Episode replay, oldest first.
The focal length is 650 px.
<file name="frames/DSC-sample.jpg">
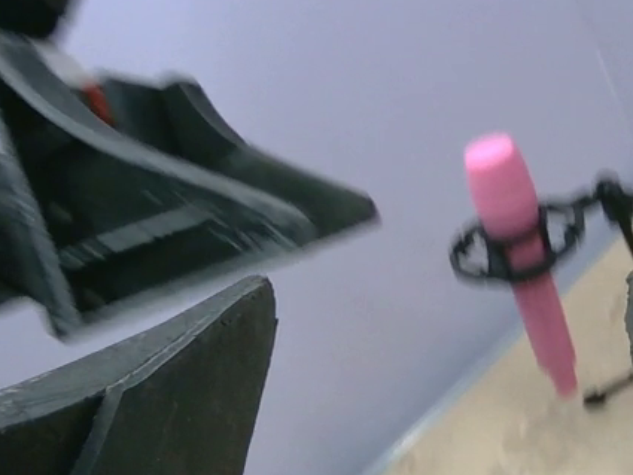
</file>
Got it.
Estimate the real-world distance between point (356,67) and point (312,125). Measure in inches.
3 inches

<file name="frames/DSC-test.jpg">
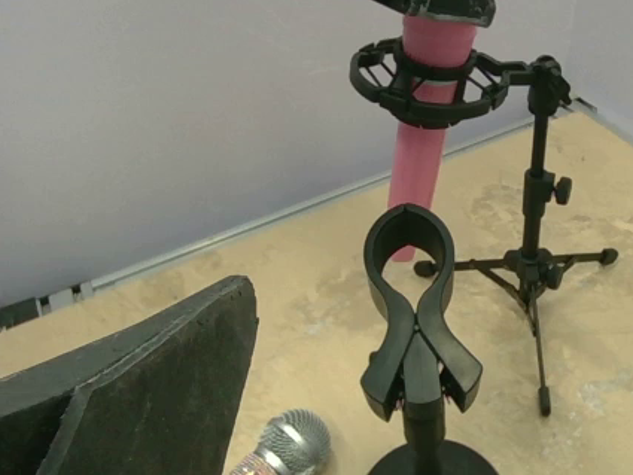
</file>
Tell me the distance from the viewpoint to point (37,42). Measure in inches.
24 inches

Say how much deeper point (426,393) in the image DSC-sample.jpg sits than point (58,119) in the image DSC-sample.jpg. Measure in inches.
24 inches

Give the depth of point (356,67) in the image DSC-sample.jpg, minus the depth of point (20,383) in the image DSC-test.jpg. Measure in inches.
24 inches

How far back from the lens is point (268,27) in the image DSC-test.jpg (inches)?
26 inches

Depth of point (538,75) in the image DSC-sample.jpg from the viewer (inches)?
31 inches

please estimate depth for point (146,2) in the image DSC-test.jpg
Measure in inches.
24 inches

